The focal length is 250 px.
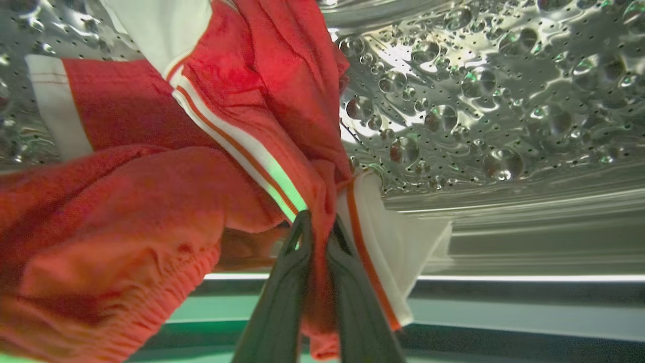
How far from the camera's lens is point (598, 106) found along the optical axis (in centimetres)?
16.1

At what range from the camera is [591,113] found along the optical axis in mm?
164

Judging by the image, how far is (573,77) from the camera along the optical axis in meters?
0.164

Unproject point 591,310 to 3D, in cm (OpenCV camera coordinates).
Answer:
(18.8, 8.3, 16.2)

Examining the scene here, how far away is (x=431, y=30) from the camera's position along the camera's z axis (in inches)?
7.15

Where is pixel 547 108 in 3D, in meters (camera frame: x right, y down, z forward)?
(0.167, -0.063, 0.176)

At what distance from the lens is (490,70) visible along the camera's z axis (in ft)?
0.600

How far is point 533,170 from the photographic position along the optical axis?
197mm

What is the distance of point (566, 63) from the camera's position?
0.537ft

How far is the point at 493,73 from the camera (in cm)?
18.3

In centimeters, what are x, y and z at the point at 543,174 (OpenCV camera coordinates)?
(17.9, -1.5, 19.6)

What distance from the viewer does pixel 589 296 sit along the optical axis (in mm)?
164
